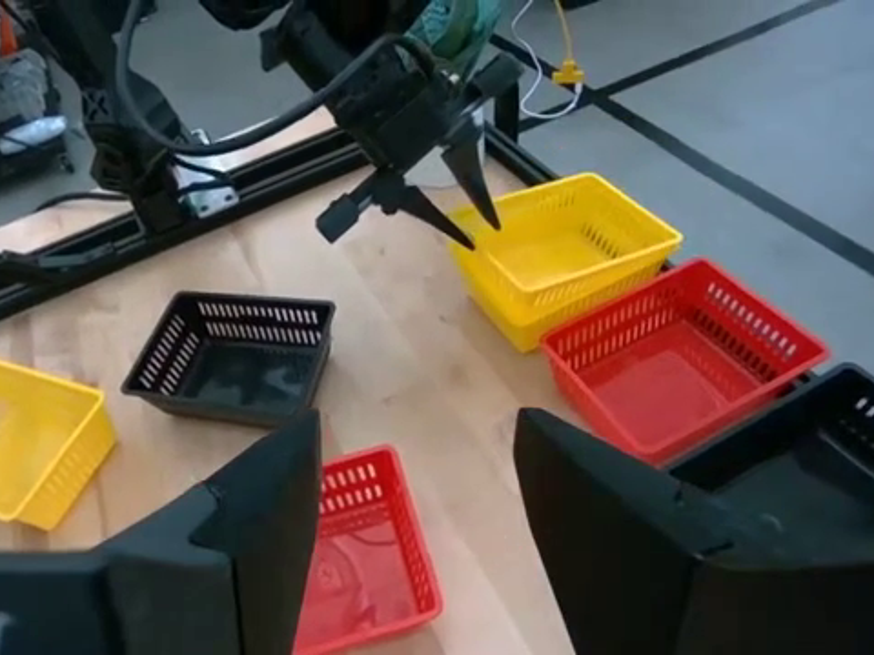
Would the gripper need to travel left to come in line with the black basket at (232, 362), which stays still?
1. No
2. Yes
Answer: 2
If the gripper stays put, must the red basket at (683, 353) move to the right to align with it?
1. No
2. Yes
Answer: 1
